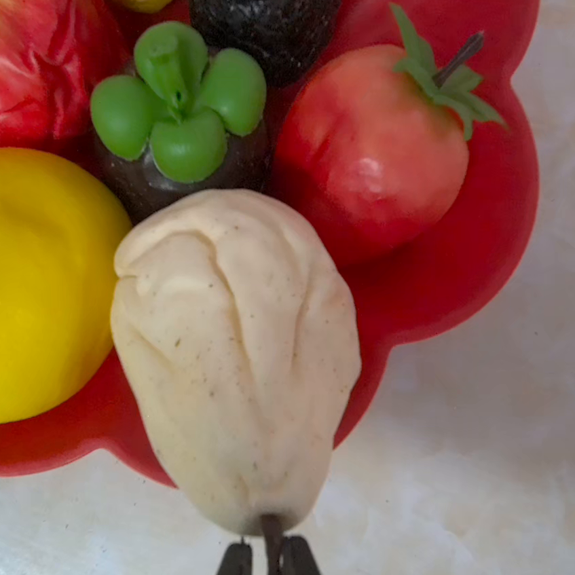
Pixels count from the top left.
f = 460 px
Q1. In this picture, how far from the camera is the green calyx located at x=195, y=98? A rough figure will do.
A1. 13 centimetres

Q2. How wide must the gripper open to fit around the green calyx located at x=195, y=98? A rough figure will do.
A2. 4 centimetres

